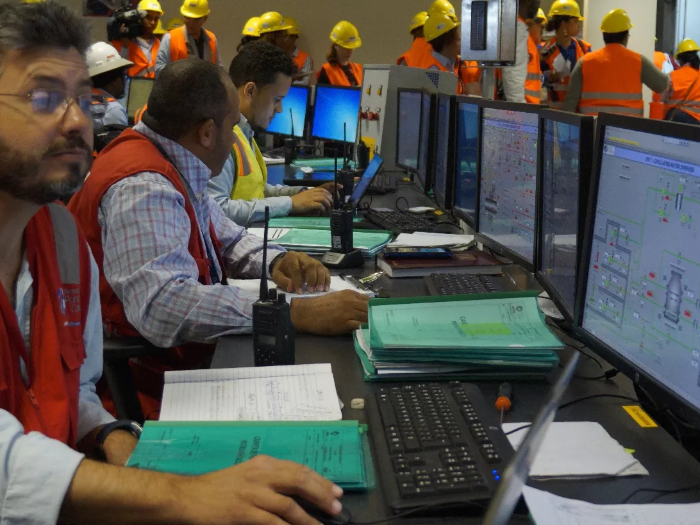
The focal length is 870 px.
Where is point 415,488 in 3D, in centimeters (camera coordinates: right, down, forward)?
(8, 27, 104)

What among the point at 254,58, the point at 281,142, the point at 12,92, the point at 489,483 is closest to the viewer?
the point at 489,483

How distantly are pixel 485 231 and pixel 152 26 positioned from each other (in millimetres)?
6917

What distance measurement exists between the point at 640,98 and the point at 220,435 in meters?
5.87

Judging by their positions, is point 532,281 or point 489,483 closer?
point 489,483

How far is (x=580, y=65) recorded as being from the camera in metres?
6.40

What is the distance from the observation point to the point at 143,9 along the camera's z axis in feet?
27.7

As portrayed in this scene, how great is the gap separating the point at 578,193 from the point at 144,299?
90 centimetres

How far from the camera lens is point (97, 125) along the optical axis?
424 centimetres

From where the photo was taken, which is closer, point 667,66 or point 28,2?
point 28,2

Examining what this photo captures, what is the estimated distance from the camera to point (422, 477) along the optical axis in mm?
1063

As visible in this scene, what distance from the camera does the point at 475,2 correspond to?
3950 millimetres

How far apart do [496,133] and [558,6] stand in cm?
612

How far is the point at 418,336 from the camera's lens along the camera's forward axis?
1491 millimetres

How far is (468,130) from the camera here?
101 inches

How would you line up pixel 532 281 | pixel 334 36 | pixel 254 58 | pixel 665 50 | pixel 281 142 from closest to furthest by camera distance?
pixel 532 281
pixel 254 58
pixel 281 142
pixel 334 36
pixel 665 50

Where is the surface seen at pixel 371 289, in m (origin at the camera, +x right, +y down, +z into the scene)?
(0.05, 0.06, 2.09)

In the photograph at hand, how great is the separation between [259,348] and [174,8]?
8800 mm

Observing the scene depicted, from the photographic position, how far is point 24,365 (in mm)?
1266

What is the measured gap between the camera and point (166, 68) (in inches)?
88.6

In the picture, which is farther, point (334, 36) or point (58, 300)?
point (334, 36)

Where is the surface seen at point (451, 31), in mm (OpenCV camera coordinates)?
(639, -1452, 5492)

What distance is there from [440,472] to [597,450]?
0.78ft
